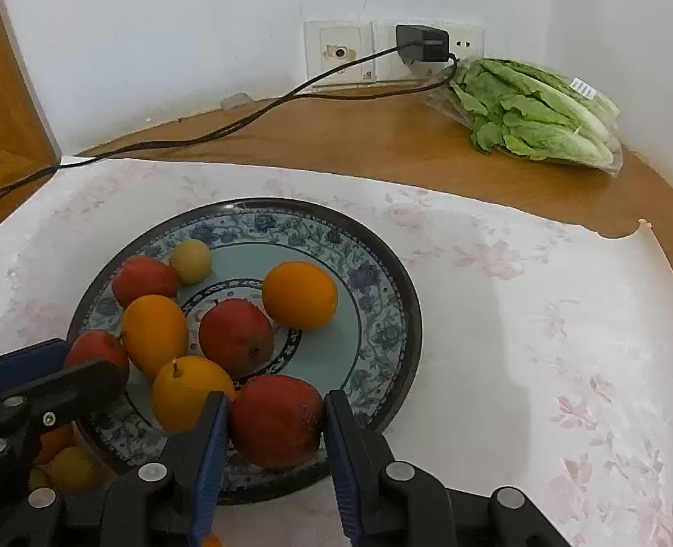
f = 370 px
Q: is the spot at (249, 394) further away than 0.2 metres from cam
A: no
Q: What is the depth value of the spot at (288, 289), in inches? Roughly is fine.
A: The camera is 6 inches from the spot at (288, 289).
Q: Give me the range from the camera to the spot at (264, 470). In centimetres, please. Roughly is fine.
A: It's roughly 12 centimetres from the lens.
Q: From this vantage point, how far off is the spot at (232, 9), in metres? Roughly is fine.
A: 0.34 metres from the camera.
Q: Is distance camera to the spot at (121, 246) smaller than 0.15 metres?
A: no
